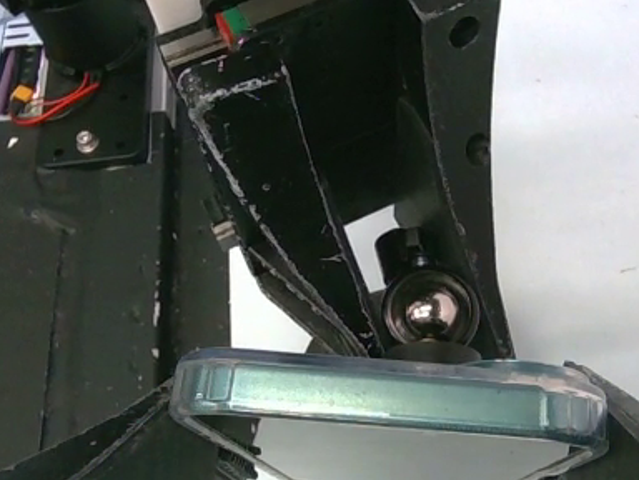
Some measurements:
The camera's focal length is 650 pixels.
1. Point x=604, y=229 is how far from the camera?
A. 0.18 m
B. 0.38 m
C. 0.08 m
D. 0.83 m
B. 0.38 m
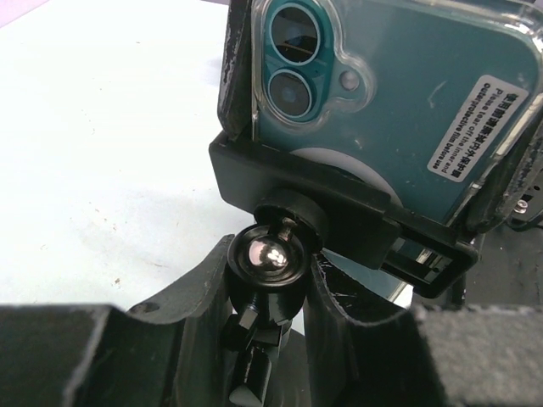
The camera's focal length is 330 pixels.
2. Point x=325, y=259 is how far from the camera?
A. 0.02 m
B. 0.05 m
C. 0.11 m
C. 0.11 m
